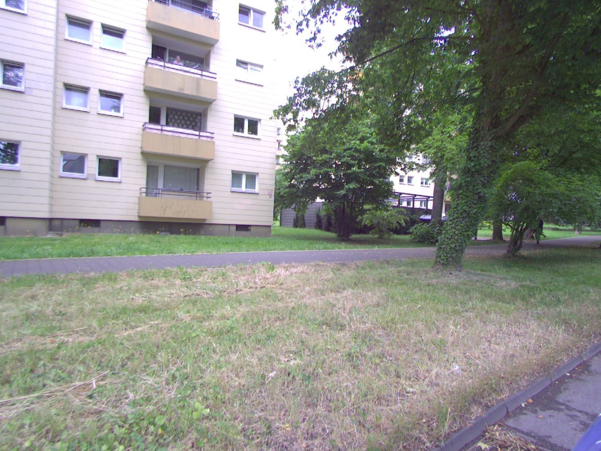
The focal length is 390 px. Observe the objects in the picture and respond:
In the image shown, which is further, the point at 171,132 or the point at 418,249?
the point at 171,132

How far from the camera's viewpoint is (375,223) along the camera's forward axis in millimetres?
22615

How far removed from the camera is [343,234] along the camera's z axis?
1961cm

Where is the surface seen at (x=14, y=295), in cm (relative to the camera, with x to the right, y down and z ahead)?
(-363, 86, 497)

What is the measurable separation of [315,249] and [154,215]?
7479mm

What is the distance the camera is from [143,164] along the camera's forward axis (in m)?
17.0

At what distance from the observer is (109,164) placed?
61.5 ft

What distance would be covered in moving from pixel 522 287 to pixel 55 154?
16.4m

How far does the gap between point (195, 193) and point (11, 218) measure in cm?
738

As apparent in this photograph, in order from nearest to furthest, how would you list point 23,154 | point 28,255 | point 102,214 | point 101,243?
1. point 28,255
2. point 101,243
3. point 23,154
4. point 102,214

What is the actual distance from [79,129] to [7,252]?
818 centimetres

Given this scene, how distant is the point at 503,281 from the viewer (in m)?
7.93

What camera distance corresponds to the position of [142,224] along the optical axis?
56.0 ft

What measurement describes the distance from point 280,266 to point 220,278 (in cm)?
213

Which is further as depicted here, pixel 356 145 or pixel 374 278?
pixel 356 145

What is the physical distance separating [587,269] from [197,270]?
32.8 ft

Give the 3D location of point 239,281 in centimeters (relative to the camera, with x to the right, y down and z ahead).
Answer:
(-108, 94, 687)

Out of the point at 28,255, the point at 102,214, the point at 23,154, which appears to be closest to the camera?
the point at 28,255

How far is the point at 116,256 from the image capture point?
9.47 metres

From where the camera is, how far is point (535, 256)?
14.0m

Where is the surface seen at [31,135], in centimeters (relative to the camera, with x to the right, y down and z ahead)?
(-948, -306, 1370)

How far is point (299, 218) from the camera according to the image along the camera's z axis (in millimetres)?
27757

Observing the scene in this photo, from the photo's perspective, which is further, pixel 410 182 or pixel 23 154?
pixel 410 182
